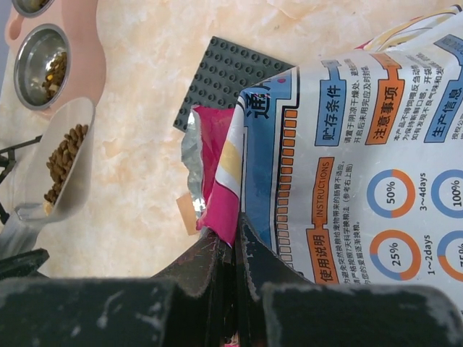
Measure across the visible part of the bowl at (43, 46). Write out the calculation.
Real span ~ 13.2 cm
Edge pixels: (30, 108), (53, 25)
Span in pixels = sqrt((53 - 30)**2 + (108 - 25)**2) = 86 px
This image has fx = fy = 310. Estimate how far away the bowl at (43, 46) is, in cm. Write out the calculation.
Distance = focal length * real span / span in pixels = 310 * 13.2 / 86 = 47.6 cm
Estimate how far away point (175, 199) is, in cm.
42.3
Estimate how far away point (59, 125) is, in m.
0.263
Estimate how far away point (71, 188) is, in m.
0.256
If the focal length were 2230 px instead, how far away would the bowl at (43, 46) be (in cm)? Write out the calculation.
Distance = focal length * real span / span in pixels = 2230 * 13.2 / 86 = 342.3 cm
